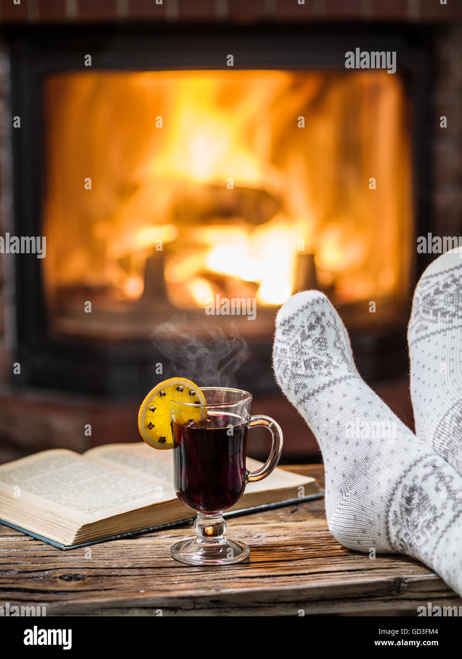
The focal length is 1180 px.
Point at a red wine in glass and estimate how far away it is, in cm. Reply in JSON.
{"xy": [210, 462], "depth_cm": 95.4}
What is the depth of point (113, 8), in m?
1.818
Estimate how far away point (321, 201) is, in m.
1.967
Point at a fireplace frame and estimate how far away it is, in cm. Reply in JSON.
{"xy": [182, 53], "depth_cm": 185.8}
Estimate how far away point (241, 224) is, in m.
1.926
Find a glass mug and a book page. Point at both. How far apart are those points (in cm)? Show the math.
Glass mug: at (216, 470), depth ~ 95.4 cm
Book page: at (164, 467), depth ~ 114.3 cm
Gap across the image ~ 5.7 cm
Depth gap = 114.3 - 95.4 = 18.9 cm
Total distance = sqrt(gap across the image**2 + depth gap**2) = sqrt(5.7**2 + 18.9**2) = 19.7 cm
